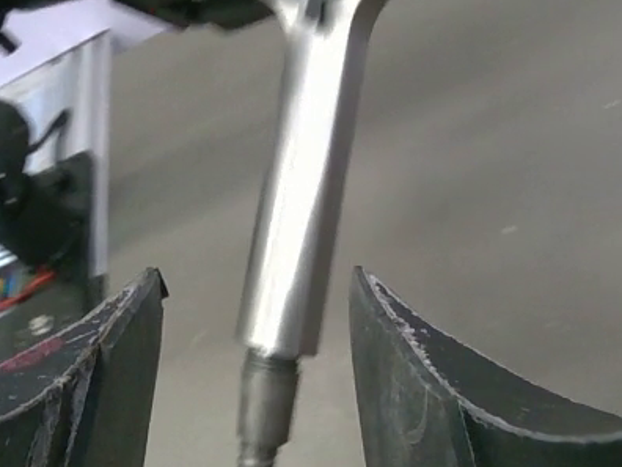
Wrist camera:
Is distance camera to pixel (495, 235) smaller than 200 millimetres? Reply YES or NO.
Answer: NO
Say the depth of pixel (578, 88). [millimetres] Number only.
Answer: 406
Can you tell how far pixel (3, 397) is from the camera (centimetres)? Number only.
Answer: 7.5
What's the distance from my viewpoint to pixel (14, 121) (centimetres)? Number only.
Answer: 43.2
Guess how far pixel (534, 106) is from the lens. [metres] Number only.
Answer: 0.411
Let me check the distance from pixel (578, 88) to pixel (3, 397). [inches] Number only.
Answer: 16.1
